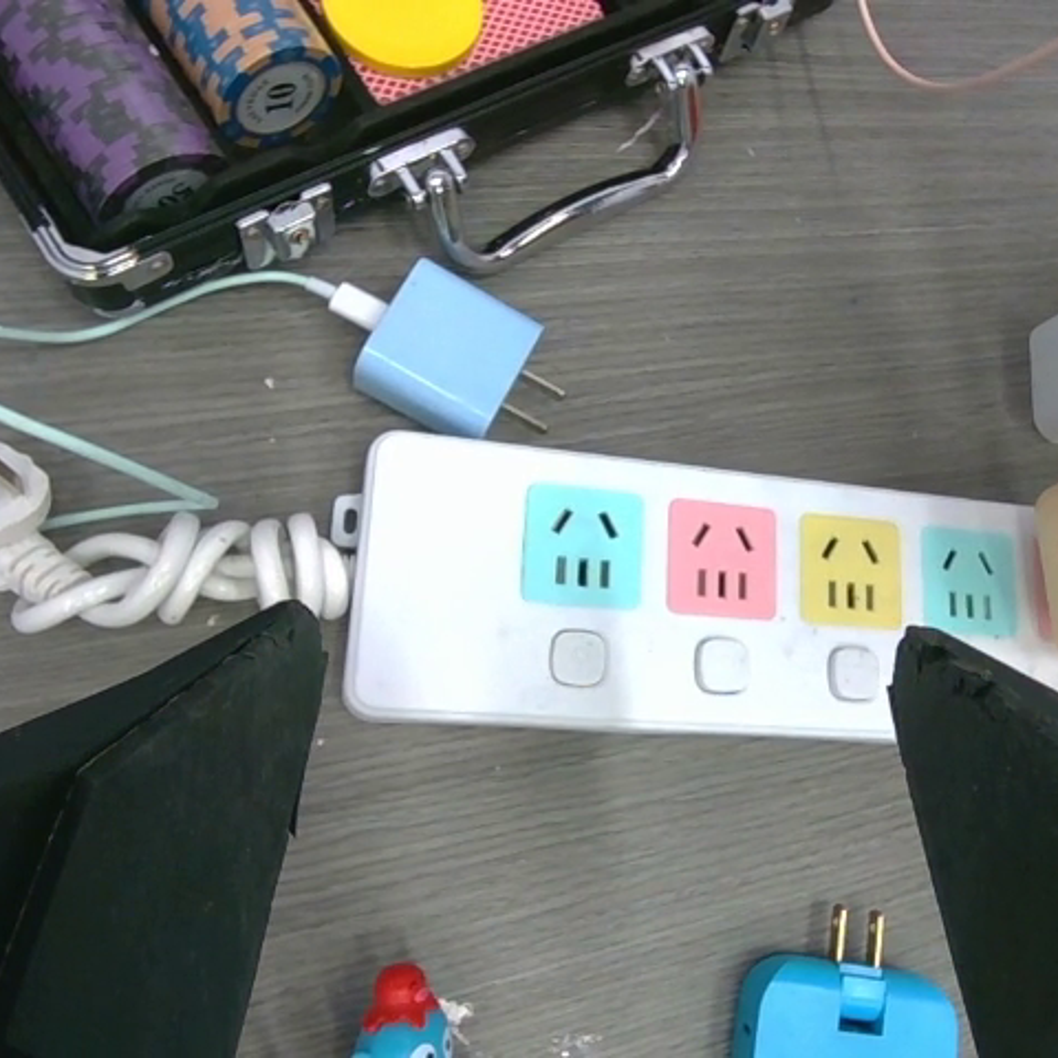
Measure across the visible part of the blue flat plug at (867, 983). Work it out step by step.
Actual span ≈ 6.0 cm
Edges: (743, 983), (935, 983)
Apparent span = 935 − 743 = 192 px
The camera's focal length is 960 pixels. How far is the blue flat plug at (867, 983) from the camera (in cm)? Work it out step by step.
Distance = focal length × actual span ÷ apparent span = 960 × 6.0 ÷ 192 = 30.0 cm
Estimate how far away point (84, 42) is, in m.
0.246
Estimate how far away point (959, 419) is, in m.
0.350
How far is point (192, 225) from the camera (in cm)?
25.2
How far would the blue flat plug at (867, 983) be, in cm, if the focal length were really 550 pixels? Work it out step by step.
Distance = focal length × actual span ÷ apparent span = 550 × 6.0 ÷ 192 = 17.2 cm
